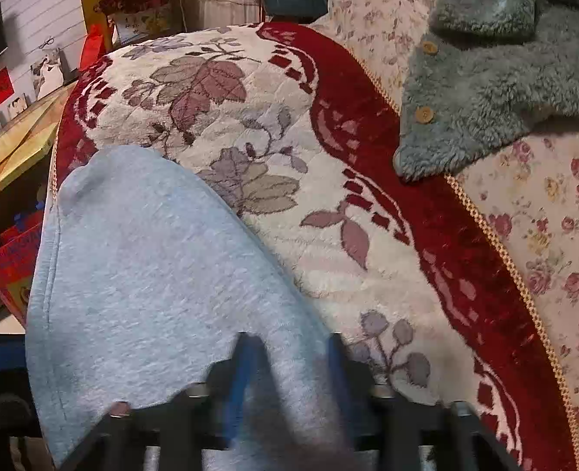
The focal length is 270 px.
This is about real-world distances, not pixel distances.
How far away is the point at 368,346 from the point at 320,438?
87mm

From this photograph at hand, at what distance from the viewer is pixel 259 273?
0.494 ft

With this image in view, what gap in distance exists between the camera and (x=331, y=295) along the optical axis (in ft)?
0.64

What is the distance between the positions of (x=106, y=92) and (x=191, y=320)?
1.235 feet

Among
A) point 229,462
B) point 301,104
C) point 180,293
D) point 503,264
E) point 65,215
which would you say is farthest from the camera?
point 301,104

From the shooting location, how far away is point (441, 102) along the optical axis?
266 millimetres

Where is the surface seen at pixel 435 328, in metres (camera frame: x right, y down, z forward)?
(0.124, 0.075, 0.190)

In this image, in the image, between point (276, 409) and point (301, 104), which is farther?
point (301, 104)

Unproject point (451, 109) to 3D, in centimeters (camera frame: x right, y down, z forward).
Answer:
(19.3, -15.9, 25.4)

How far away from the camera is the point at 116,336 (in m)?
0.13

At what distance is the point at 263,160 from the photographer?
32.7 centimetres

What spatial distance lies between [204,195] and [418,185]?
0.25 metres

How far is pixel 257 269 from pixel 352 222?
143 mm

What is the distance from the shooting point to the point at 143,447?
0.167ft

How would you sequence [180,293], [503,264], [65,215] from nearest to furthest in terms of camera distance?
[180,293]
[65,215]
[503,264]

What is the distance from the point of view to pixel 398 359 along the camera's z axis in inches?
6.58

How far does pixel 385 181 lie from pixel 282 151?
139 millimetres

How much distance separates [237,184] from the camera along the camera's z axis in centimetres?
28.4

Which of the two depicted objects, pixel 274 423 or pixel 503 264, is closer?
pixel 274 423

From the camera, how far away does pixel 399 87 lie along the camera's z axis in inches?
13.00

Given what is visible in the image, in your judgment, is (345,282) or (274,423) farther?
(345,282)

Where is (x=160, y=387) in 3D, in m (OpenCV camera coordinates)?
(-0.070, 0.079, 0.113)

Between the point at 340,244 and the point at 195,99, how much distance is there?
0.885 ft
